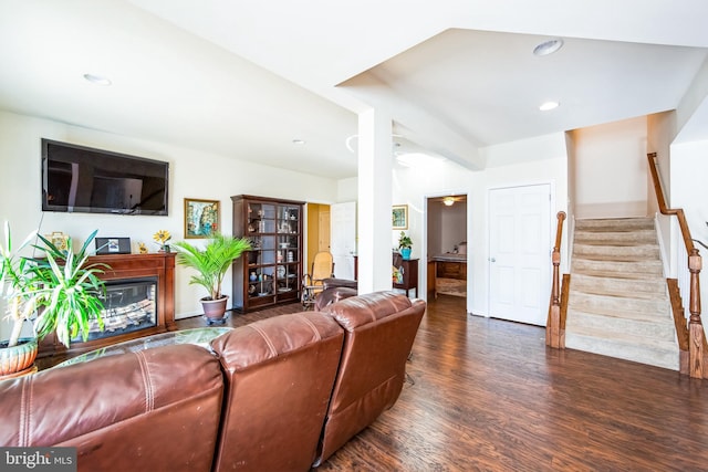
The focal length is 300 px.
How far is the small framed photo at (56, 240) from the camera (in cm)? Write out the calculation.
Opposite edges: (48, 233), (66, 249)
Physical span ~ 26.1 cm
Apparent span = sqrt((66 - 48)**2 + (249 - 233)**2) = 24 px
Depth = focal length * physical span / apparent span = 300 * 26.1 / 24 = 326.2 cm
